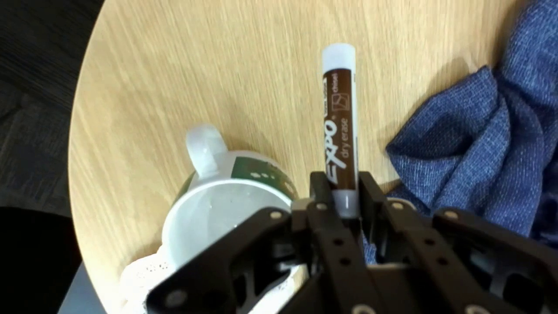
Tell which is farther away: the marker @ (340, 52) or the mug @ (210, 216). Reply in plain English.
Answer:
The mug is deeper.
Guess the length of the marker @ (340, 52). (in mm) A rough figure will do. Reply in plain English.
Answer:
It's 91 mm long.
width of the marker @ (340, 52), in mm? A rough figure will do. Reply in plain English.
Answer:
Approximately 16 mm.
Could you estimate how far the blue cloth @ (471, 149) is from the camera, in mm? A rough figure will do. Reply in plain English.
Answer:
The camera is 306 mm from the blue cloth @ (471, 149).
